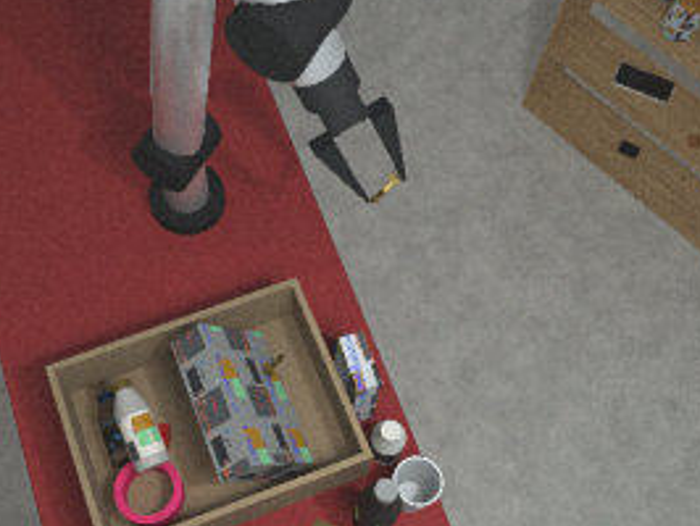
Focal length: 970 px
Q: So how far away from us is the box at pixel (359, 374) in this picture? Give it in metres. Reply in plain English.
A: Seen from the camera, the box at pixel (359, 374) lies at a depth of 1.37 m.
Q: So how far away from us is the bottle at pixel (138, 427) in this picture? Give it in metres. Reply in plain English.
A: Seen from the camera, the bottle at pixel (138, 427) lies at a depth of 1.38 m.
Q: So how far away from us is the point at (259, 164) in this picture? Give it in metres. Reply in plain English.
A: Seen from the camera, the point at (259, 164) lies at a depth of 1.70 m.
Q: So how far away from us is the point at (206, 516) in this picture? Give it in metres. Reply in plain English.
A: Seen from the camera, the point at (206, 516) lies at a depth of 1.32 m.
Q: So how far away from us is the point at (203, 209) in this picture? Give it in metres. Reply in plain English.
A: Seen from the camera, the point at (203, 209) lies at a depth of 1.62 m.
